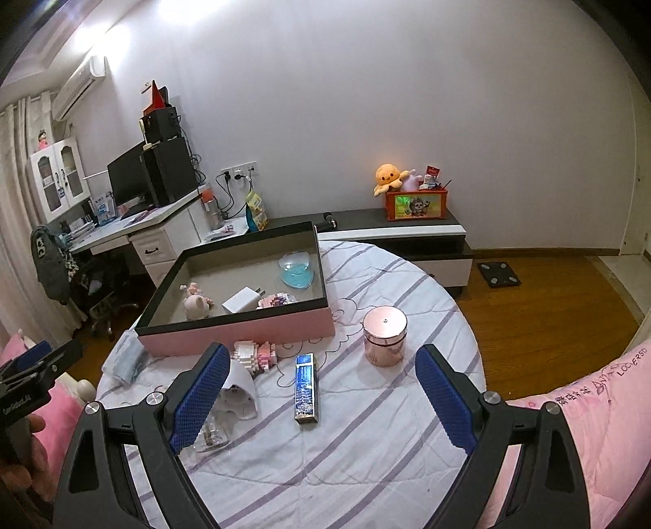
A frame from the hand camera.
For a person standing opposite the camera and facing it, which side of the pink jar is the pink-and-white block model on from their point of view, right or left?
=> Right.
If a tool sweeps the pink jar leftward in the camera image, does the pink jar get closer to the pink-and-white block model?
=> Yes.
